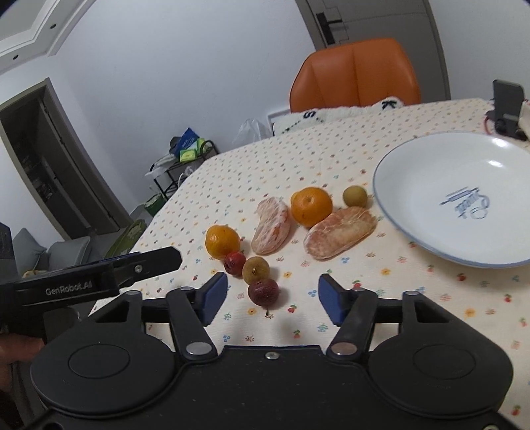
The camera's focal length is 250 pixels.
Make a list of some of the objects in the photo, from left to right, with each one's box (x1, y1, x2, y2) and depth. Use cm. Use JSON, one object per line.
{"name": "black metal rack", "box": [149, 140, 219, 200], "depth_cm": 214.3}
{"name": "red cherry", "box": [224, 252, 246, 277], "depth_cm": 23.9}
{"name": "white plastic bag", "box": [232, 118, 272, 149], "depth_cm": 158.0}
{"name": "peeled citrus segment", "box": [251, 197, 290, 255], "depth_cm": 25.7}
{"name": "orange leather chair", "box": [290, 38, 420, 112], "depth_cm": 67.0}
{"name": "peeled citrus segment", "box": [304, 206, 377, 260], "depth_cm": 22.4}

